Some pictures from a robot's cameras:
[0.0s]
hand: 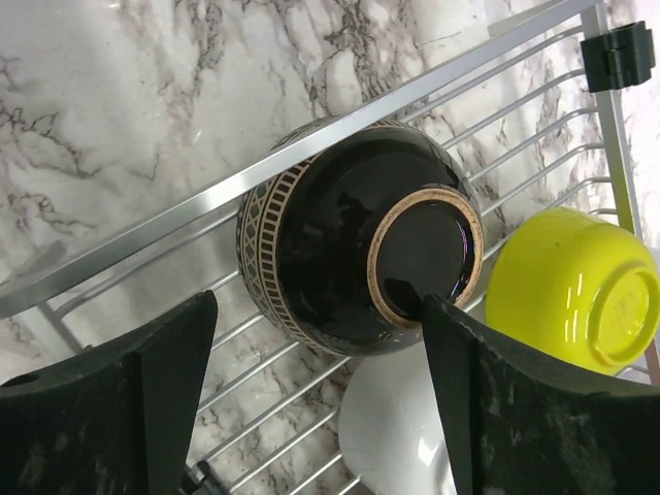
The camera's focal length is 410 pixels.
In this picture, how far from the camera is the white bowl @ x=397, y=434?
The camera is 182 mm from the white bowl @ x=397, y=434.
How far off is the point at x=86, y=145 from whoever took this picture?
Looks like 186 mm.
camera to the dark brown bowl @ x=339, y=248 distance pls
137 mm from the camera.
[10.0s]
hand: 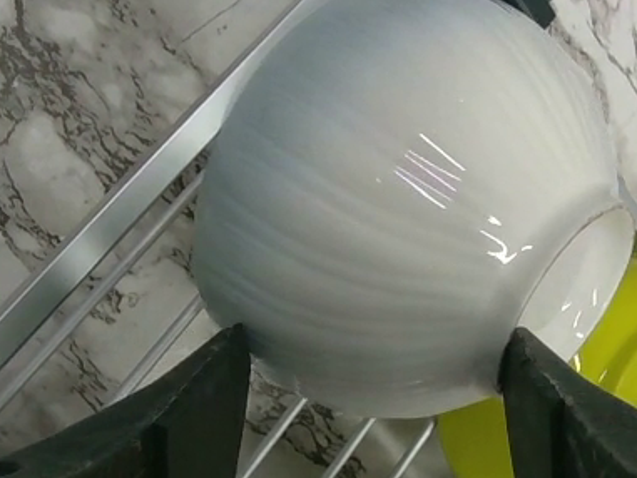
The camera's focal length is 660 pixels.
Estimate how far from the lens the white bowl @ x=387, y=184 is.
The white bowl @ x=387, y=184 sits about 127 mm away.
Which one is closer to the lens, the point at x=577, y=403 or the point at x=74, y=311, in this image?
It's the point at x=577, y=403.
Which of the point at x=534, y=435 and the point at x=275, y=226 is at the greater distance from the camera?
The point at x=275, y=226 is more distant.
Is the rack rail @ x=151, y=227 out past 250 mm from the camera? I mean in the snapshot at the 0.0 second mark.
Nope
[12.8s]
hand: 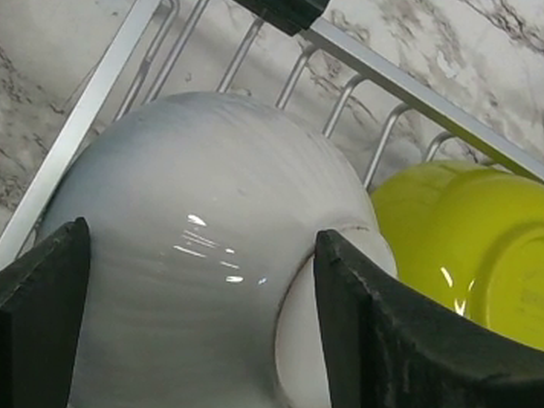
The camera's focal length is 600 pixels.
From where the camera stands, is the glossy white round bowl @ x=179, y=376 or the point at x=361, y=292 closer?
The point at x=361, y=292 is in front.
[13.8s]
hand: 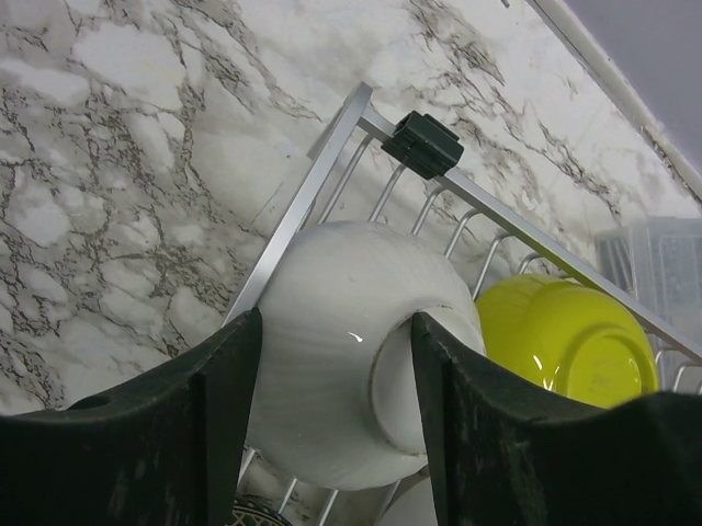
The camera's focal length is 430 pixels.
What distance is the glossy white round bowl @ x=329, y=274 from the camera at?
It's 150 mm away.
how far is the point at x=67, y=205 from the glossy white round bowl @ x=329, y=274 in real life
approx 157 mm
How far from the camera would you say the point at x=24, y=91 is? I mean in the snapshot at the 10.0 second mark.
Roughly 215 mm.
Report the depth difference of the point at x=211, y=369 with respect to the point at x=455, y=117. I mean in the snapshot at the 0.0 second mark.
Depth difference is -41 mm.
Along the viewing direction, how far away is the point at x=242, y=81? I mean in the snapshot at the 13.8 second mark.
That's 252 mm.
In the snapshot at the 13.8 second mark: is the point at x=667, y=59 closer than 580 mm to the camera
Yep
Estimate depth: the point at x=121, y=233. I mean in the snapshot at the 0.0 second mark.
The camera is 116 mm from the point at x=121, y=233.
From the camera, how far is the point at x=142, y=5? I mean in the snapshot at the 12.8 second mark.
Around 171 mm.
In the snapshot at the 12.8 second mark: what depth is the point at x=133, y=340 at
It's 151 mm away.
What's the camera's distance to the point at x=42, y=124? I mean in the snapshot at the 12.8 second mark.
It's 249 mm away.
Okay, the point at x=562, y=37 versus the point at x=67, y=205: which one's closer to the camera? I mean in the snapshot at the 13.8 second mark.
It looks like the point at x=67, y=205 is nearer.
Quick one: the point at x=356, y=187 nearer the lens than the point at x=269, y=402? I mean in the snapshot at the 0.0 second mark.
Yep
